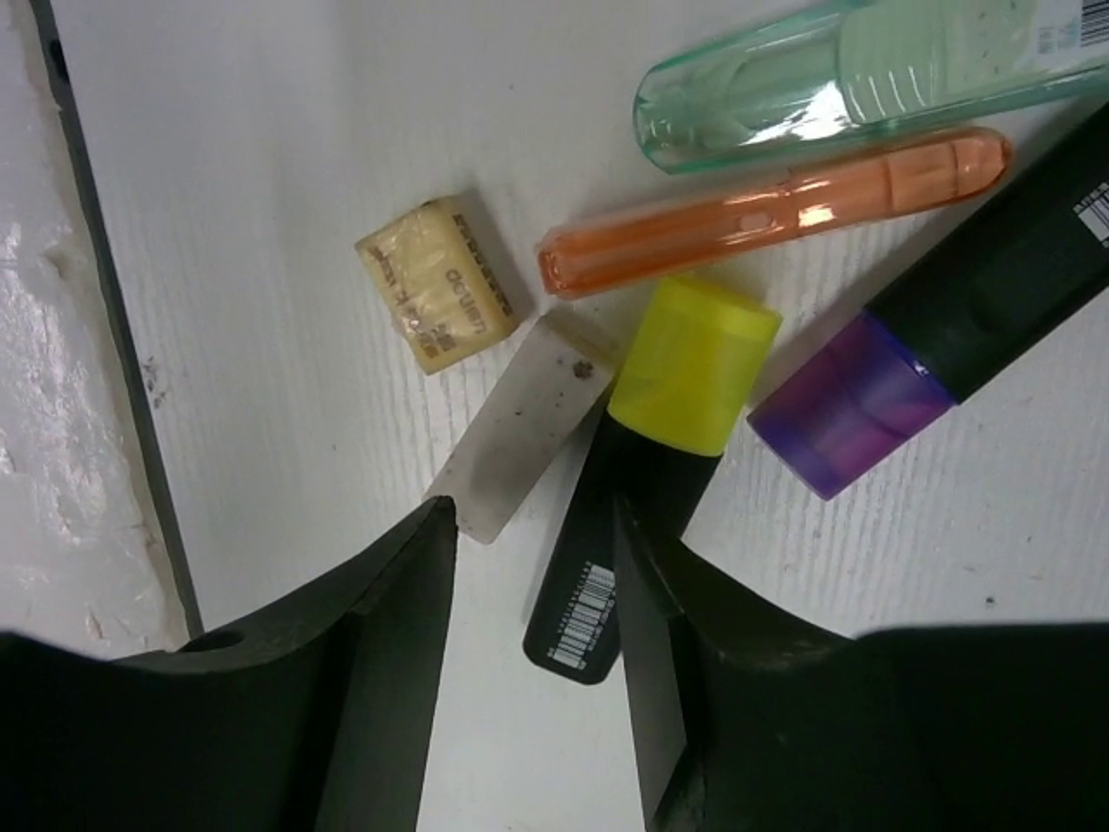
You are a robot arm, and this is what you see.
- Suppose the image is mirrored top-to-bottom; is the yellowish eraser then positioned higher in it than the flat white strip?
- No
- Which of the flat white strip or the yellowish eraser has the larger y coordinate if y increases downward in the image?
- The flat white strip
